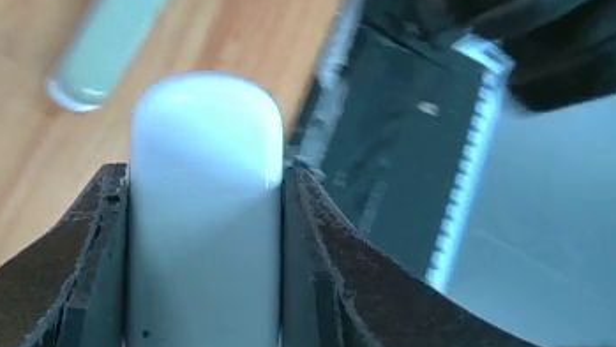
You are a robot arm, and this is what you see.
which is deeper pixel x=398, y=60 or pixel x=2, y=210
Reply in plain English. Of pixel x=398, y=60 and pixel x=2, y=210, the more distant from the viewpoint is pixel x=398, y=60.
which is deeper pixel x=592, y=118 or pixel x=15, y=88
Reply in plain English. Of pixel x=592, y=118 and pixel x=15, y=88, the more distant from the viewpoint is pixel x=592, y=118.
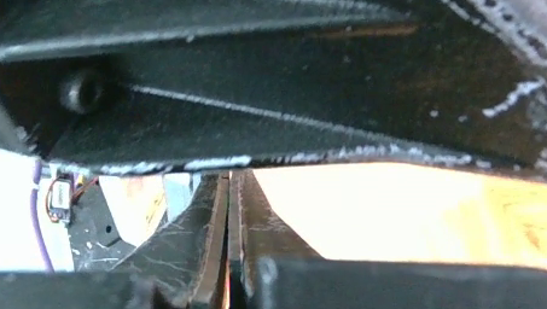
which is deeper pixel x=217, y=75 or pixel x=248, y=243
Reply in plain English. Of pixel x=217, y=75 and pixel x=248, y=243, the more distant from the viewpoint is pixel x=248, y=243.
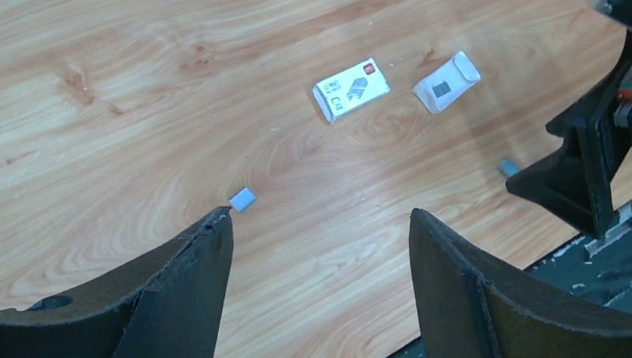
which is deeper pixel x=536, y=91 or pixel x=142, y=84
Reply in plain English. Of pixel x=536, y=91 and pixel x=142, y=84, the more distant from the viewpoint is pixel x=536, y=91.
